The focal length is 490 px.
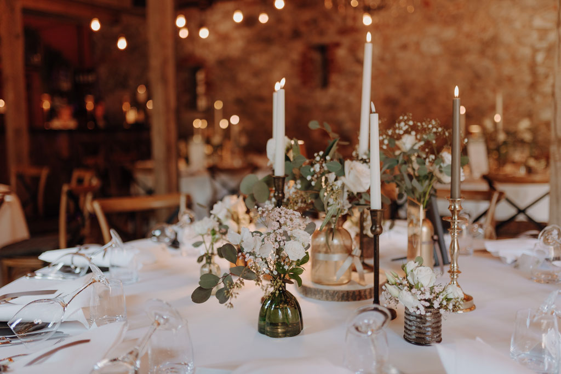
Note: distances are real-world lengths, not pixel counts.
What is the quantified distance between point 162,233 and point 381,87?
480 centimetres

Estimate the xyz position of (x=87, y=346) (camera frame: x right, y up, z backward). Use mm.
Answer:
(-335, -277, -848)

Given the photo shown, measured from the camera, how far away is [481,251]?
174 centimetres

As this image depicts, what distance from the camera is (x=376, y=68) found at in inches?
239

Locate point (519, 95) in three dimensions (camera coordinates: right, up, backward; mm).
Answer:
(2610, 1001, -5332)

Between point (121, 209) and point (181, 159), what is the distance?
384 cm

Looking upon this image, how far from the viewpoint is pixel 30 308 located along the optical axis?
3.32 ft

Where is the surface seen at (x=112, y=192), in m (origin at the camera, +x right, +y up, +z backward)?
(-2.05, -0.07, -5.92)

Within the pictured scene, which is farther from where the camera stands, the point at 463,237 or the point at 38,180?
the point at 38,180

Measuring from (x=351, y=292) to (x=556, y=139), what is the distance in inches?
54.1

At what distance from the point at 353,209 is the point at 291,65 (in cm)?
565

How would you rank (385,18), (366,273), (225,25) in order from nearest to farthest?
1. (366,273)
2. (385,18)
3. (225,25)

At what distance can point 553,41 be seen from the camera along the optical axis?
5199 mm

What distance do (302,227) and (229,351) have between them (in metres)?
0.28

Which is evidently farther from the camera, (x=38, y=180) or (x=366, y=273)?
(x=38, y=180)

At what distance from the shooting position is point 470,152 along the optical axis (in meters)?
4.21

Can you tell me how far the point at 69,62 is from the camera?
29.9 ft

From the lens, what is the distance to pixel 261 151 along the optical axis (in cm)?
714

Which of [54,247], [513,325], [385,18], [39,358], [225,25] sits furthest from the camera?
[225,25]

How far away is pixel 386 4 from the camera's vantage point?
5.81 metres

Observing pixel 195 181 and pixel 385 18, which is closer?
pixel 195 181

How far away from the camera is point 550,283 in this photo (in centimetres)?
137

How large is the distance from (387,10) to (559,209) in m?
4.41
